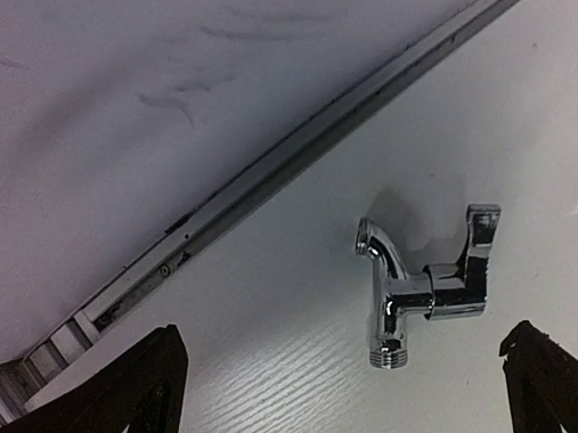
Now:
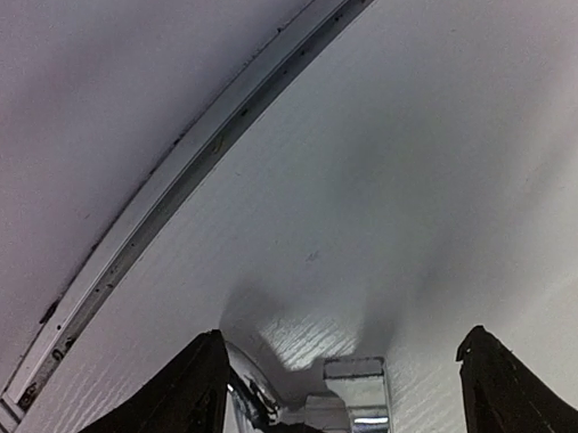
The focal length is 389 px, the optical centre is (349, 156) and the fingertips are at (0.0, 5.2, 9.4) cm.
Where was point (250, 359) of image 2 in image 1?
[389, 237]
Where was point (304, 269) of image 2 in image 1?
[426, 183]
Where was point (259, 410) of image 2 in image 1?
[391, 269]
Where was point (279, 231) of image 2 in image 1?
[412, 158]
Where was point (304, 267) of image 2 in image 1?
[426, 181]
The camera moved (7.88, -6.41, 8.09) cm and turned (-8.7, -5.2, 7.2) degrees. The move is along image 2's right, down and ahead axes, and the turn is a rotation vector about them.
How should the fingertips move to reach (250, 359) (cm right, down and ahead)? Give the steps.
Same point in image 1: (389, 237)
Lens distortion: too large to triangulate
Depth: about 13.1 cm
Right of the camera: about -3.8 cm
Down from the camera: about 7.8 cm
From the fingertips = (right, down, depth) - fingertips = (-3.8, 7.8, 13.1) - (0.0, 5.2, 9.4) = (-3.8, 2.6, 3.7) cm
Would closing now pinch that exact spot? no
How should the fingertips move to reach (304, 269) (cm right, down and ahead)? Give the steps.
Same point in image 1: (426, 183)
Lens distortion: small
Corrected for the turn = (426, 183) rotated by (8.7, 5.2, -7.2) degrees = (463, 111)
Parallax in x = 463 - 304 = 159 px
Pixels from centre = 463 - 349 = 114 px
Depth = (focal length * move right - pixels from centre * move ahead) / parallax = (389 * 7.88 - 114 * 8.09) / 159 = (3065.32 - 922.26) / 159 = 2143.06 / 159 = 13.5 cm
Right of the camera: about -1.6 cm
Down from the camera: about 4.1 cm
From the fingertips = (right, down, depth) - fingertips = (-1.6, 4.1, 13.5) - (0.0, 5.2, 9.4) = (-1.6, -1.1, 4.1) cm
Would closing now pinch that exact spot? no
